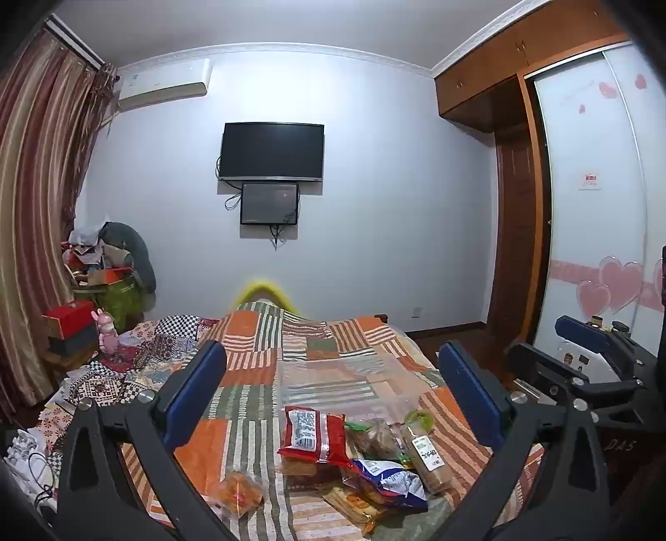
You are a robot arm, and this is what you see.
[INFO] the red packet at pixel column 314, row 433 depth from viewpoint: 0.280 metres
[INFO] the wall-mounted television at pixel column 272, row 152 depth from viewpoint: 1.596 metres
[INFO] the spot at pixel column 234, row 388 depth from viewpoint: 0.504 metres
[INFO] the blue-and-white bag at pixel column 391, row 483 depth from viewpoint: 0.206 metres
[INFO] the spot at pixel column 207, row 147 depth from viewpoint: 1.543 metres
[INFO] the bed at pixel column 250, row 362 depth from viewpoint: 0.740 metres
